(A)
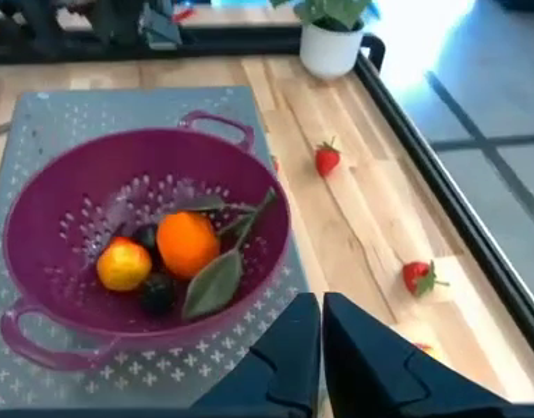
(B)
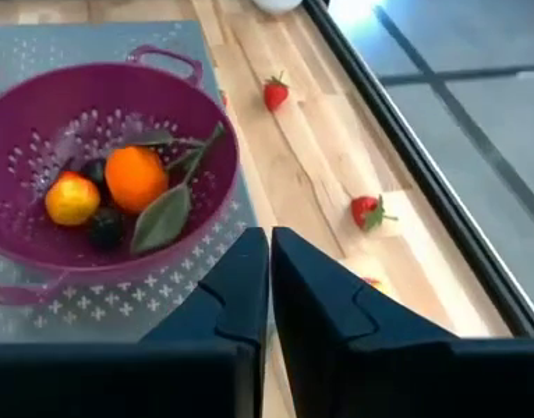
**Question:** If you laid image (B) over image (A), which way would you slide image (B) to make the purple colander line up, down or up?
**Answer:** down

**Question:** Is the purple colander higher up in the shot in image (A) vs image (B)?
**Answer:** no

